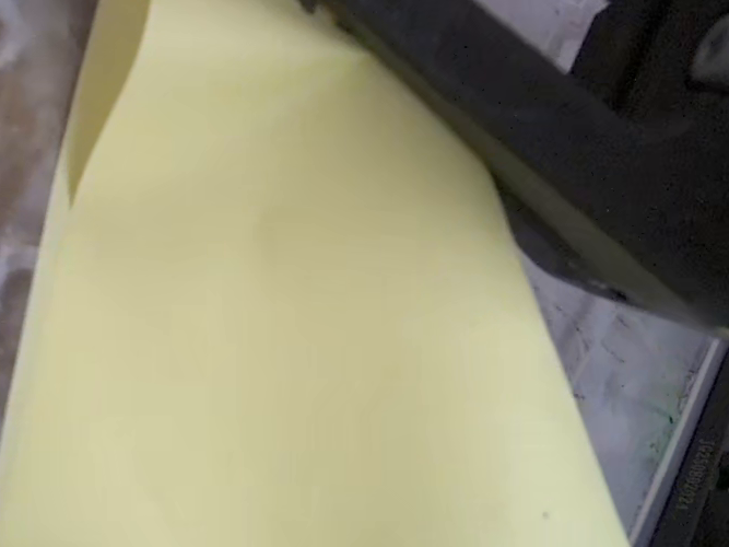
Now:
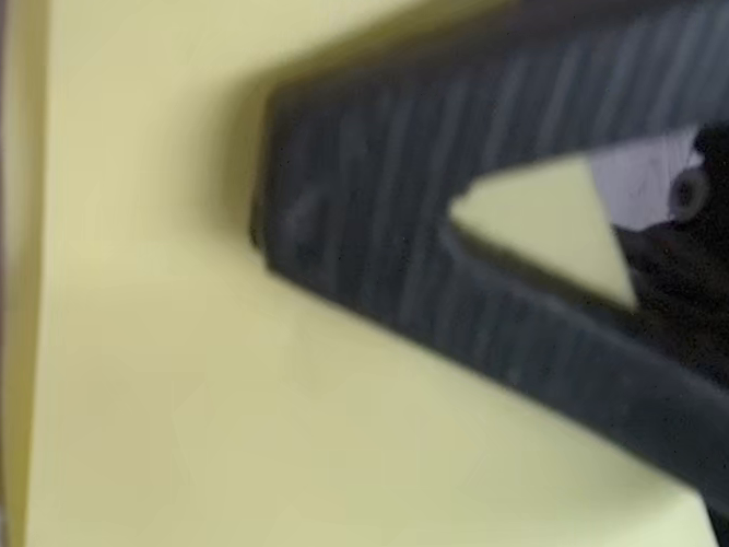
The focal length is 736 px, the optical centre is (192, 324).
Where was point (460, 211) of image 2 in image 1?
moved
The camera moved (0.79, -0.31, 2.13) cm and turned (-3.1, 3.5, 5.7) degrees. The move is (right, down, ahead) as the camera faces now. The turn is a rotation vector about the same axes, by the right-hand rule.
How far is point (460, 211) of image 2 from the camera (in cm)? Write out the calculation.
Match in image 1: it moved, so can't triangulate
Depth by eye ≈ 6.1 cm
